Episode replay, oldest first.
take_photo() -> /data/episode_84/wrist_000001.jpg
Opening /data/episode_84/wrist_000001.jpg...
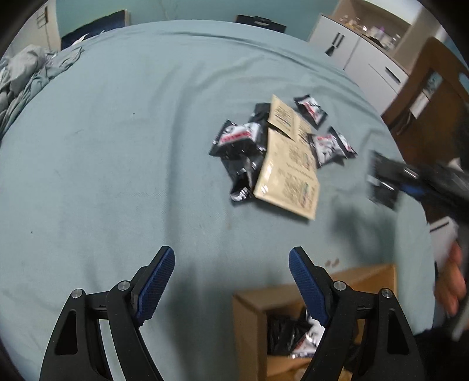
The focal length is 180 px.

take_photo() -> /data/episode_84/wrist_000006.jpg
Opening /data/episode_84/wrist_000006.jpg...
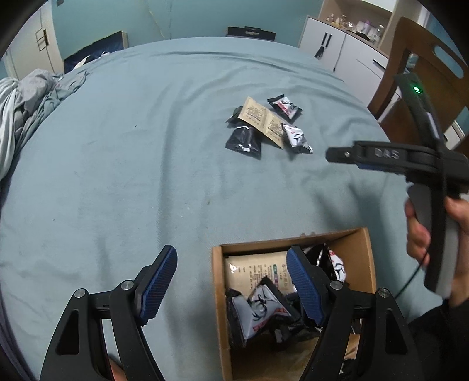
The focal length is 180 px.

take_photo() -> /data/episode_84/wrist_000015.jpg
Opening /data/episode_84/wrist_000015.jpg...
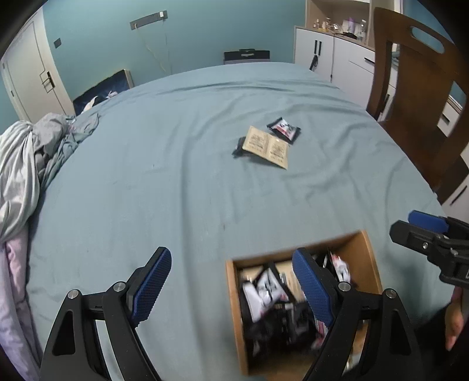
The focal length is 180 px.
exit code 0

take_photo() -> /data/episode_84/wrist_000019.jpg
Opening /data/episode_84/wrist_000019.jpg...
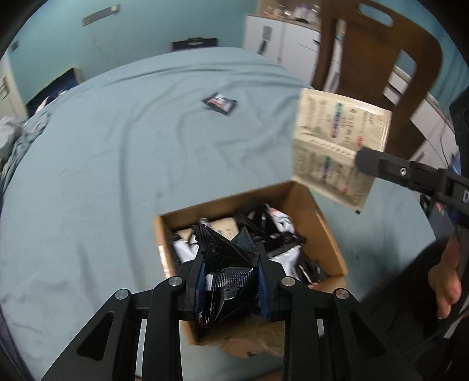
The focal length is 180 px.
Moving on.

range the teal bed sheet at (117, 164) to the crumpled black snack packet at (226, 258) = 0.282 metres
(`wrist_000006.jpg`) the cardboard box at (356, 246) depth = 0.174 metres
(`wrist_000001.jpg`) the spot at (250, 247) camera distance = 0.190 metres
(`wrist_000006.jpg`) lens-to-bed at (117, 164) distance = 0.243 metres
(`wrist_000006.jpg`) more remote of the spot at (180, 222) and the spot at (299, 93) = The spot at (299, 93)
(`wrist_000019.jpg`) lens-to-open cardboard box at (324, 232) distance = 0.172 metres
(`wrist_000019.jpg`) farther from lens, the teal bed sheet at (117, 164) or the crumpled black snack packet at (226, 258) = The teal bed sheet
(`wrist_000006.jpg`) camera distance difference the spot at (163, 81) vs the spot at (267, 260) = 0.172 metres
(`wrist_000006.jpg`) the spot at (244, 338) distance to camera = 0.115 metres
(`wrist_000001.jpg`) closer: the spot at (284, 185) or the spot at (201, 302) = The spot at (201, 302)
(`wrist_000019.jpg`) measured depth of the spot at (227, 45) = 1.288 metres
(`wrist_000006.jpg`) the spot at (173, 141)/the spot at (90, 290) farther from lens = The spot at (173, 141)
